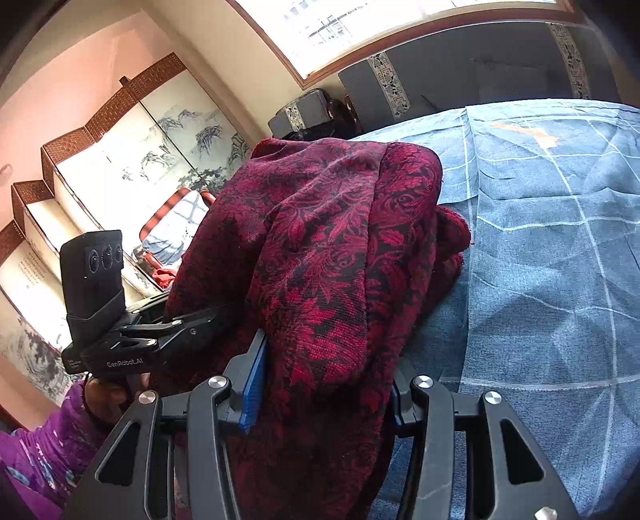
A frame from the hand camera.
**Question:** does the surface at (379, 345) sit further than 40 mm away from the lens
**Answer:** yes

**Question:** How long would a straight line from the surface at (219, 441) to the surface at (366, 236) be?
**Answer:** It comes to 89 mm.

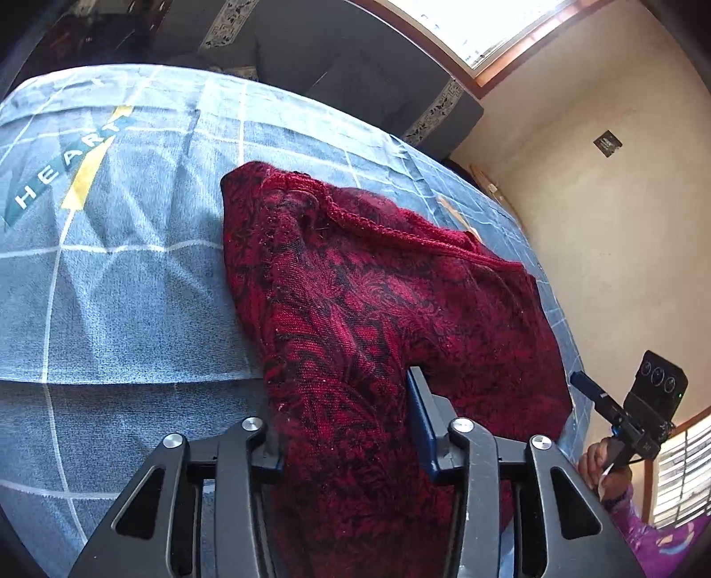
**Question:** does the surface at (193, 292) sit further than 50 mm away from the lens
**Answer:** yes

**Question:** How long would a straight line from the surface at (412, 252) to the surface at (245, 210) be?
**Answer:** It comes to 106 mm.

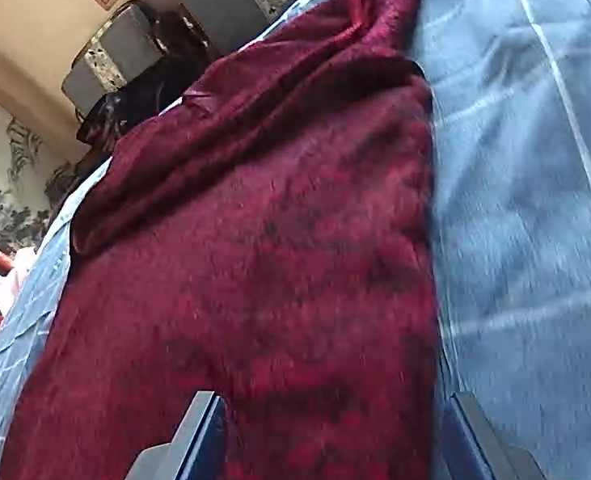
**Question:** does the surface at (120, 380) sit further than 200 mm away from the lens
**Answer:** yes

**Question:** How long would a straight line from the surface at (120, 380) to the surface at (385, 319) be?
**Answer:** It comes to 172 mm.

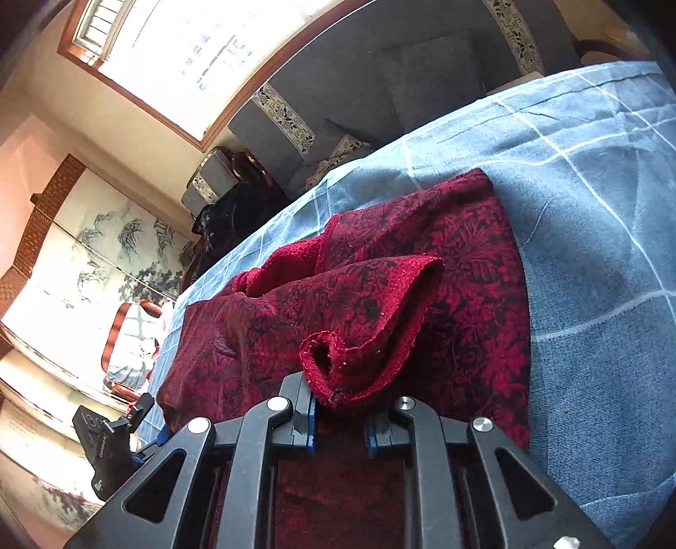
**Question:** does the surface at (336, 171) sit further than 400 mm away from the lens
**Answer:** no

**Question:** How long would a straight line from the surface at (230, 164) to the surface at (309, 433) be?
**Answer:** It comes to 1512 mm.

